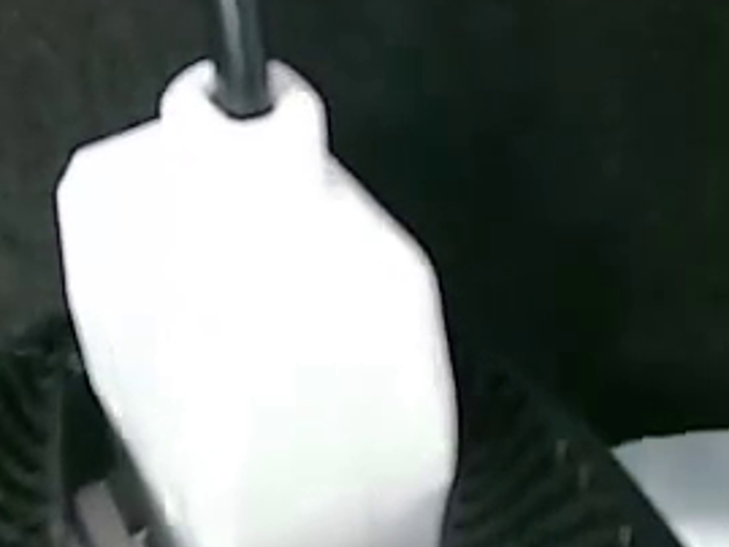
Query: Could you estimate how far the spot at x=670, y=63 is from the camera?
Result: 111 mm
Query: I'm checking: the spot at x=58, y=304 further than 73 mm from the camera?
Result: Yes
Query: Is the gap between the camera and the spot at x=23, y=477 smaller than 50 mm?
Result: No
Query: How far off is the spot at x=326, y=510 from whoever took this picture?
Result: 101 mm
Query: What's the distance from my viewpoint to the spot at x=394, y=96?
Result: 114 mm
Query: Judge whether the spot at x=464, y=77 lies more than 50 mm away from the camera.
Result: Yes
